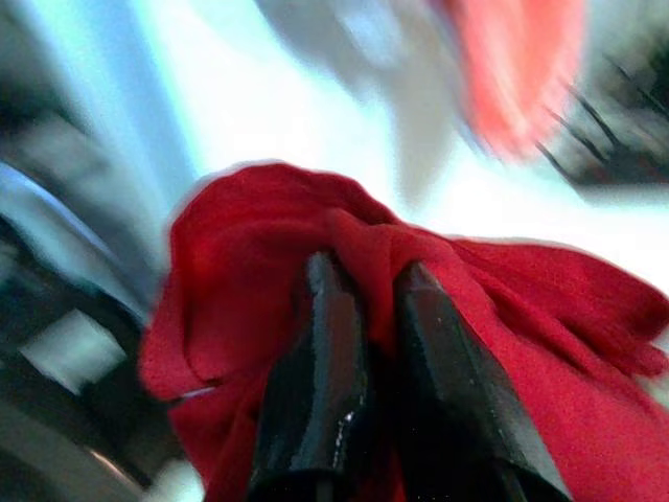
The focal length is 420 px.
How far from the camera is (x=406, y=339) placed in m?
0.06

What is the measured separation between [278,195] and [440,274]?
0.175ft

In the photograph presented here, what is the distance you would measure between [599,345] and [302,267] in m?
0.09

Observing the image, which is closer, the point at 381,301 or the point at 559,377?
the point at 381,301

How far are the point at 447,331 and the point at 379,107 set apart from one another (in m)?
0.28

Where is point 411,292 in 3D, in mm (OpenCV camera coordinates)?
(13, 8, 70)

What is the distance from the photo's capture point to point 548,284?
0.411 ft

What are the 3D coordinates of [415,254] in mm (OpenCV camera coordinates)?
(16, 2, 85)

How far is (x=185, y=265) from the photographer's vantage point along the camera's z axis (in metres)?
0.11

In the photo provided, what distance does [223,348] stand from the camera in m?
0.11

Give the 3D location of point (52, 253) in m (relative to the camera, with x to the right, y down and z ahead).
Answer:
(-0.300, 0.008, 0.451)

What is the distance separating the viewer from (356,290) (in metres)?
0.07

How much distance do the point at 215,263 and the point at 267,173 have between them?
0.03m

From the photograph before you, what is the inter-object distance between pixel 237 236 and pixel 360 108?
22.1cm

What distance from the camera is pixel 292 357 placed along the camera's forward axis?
0.06 m

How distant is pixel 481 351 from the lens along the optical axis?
0.06 m

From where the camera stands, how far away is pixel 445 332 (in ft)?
0.21

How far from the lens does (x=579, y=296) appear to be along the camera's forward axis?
0.13 m

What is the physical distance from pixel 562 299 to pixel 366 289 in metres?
0.08

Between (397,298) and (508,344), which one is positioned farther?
(508,344)

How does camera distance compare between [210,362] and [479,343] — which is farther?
[210,362]
